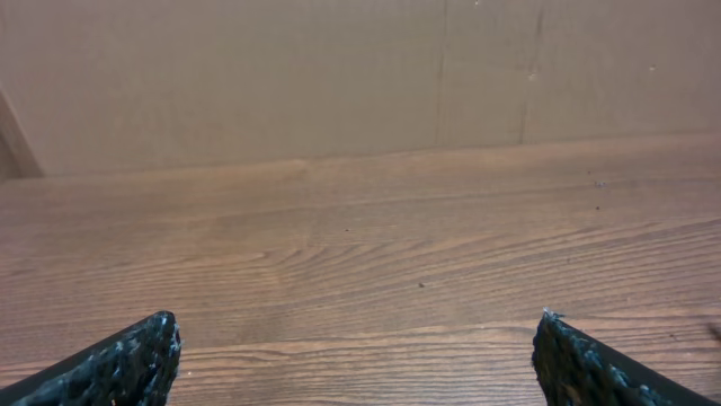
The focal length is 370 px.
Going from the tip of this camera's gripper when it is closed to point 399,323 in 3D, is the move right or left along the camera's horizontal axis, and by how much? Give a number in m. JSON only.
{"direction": "right", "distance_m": 0.032}

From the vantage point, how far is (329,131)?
602 mm

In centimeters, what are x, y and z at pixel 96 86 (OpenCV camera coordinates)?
(-40.3, -17.8, 55.1)

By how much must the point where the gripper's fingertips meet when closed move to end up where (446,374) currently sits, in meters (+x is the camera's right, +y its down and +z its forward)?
(0.063, 0.091, 0.169)

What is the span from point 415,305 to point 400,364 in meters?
0.062

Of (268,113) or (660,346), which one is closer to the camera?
(660,346)

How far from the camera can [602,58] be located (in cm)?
57.0

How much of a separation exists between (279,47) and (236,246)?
0.304 metres

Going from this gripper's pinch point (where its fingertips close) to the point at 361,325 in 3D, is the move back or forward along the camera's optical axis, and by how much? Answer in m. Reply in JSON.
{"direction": "forward", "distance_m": 0.212}

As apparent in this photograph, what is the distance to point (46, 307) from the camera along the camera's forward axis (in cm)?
34.6

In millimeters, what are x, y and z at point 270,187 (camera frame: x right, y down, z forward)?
(-133, -23, 536)

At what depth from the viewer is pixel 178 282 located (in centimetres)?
36.7

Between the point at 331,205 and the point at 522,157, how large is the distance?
1.043 feet

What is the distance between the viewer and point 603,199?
0.459 metres

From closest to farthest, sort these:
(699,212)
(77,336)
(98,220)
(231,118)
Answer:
(77,336) < (699,212) < (98,220) < (231,118)

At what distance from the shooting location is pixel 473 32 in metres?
0.542

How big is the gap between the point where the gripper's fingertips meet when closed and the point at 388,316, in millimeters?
229

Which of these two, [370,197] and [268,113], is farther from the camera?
[268,113]

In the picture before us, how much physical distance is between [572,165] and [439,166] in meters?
0.196

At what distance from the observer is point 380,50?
0.547 m

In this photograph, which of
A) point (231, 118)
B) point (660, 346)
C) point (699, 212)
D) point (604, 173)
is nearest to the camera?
point (660, 346)

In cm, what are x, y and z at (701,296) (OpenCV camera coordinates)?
(29.4, 8.0, 31.4)

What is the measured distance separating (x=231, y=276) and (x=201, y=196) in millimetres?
201

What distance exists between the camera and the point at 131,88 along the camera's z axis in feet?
1.821

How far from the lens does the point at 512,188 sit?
0.494 metres

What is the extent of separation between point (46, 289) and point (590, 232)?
1.887 feet
